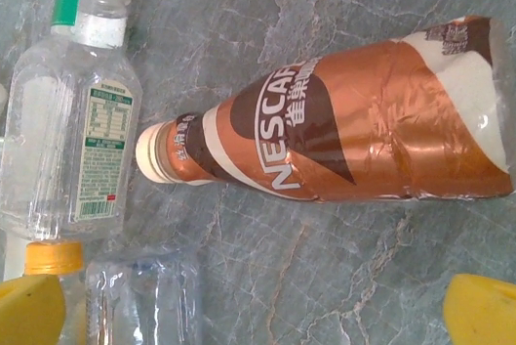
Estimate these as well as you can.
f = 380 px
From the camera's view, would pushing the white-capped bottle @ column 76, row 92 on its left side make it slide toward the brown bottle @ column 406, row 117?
yes
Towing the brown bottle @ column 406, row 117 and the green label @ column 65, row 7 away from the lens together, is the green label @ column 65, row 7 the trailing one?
no
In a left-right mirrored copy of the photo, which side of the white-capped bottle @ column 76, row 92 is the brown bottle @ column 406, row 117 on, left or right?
left
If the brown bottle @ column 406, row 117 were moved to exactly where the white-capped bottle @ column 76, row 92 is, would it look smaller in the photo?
yes
